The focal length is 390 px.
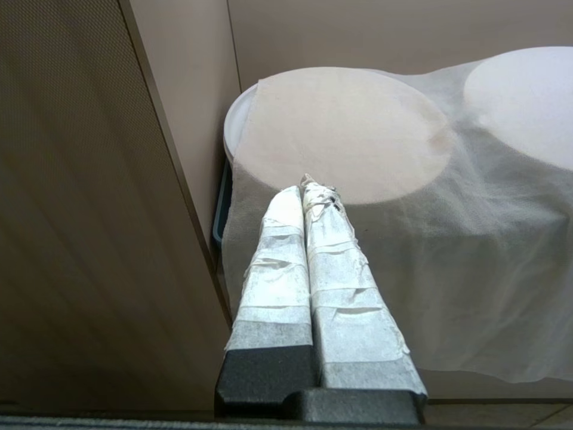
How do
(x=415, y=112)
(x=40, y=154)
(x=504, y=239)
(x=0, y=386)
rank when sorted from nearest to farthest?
(x=40, y=154)
(x=504, y=239)
(x=415, y=112)
(x=0, y=386)

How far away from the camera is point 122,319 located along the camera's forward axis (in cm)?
42.9

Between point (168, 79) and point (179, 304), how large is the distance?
0.244m

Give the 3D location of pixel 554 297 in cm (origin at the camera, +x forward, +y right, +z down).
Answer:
(39.9, 27.4, 8.4)

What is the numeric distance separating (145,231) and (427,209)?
24.9 cm

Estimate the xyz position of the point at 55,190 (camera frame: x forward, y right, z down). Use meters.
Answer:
(0.285, -0.177, -0.019)

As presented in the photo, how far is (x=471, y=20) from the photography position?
1.813 ft

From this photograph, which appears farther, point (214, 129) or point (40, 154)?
point (214, 129)

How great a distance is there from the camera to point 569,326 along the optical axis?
43.5 centimetres

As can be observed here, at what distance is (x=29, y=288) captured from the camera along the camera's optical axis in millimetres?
382

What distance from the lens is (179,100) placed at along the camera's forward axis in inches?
11.00

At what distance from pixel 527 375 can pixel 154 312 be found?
0.484m

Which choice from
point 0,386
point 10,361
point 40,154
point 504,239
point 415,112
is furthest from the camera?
point 0,386

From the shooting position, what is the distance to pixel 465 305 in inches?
16.31

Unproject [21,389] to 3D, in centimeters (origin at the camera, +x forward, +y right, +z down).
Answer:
(59.8, -43.2, 28.5)

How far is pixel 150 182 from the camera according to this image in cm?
28.1

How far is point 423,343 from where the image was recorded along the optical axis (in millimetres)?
467

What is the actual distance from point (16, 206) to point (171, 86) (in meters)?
0.165

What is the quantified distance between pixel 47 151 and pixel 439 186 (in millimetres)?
324

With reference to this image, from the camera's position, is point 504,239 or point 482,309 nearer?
point 504,239

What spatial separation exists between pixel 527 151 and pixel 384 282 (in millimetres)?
184

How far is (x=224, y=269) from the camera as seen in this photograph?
0.381 meters

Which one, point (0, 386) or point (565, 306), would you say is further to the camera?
point (0, 386)
